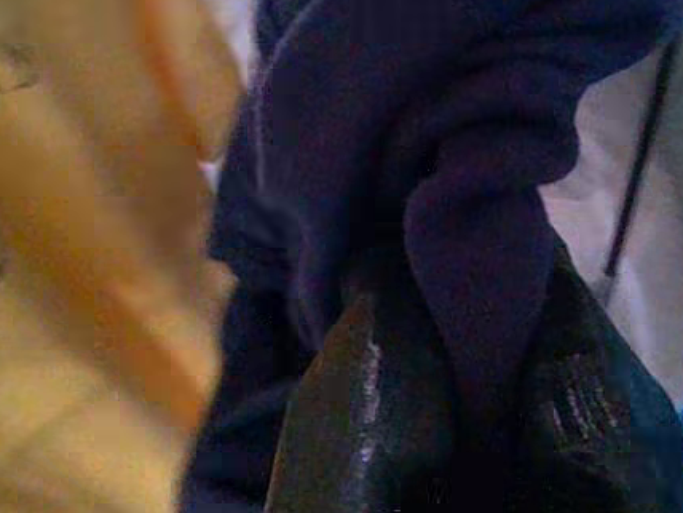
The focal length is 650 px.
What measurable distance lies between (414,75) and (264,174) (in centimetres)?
2.9

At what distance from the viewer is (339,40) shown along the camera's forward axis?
74mm

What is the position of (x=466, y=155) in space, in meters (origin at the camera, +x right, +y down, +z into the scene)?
(0.013, -0.011, 0.067)

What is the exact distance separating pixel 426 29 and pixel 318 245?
3.3 cm

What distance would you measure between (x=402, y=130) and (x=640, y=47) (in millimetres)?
29

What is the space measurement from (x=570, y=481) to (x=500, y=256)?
0.073 feet

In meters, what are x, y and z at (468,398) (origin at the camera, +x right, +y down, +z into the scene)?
(0.013, 0.014, 0.066)

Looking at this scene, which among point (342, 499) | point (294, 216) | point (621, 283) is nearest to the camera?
point (342, 499)

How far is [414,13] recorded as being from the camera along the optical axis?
6.9 cm

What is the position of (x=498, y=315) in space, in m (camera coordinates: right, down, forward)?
(0.016, 0.006, 0.066)

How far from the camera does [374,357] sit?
6.3 cm

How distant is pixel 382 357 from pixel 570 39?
0.040 m

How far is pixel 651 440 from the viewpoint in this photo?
58 mm

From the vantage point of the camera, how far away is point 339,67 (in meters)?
0.076

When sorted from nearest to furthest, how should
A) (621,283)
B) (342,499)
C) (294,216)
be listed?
1. (342,499)
2. (294,216)
3. (621,283)

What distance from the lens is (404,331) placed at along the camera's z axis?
6.6 centimetres

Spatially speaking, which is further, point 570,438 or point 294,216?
point 294,216

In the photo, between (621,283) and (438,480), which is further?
(621,283)

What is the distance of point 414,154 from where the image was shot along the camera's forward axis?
2.94 inches

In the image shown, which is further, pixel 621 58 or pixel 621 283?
pixel 621 283

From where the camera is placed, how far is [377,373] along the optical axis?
0.204ft

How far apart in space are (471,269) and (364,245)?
22mm

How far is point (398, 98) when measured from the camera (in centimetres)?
7.4
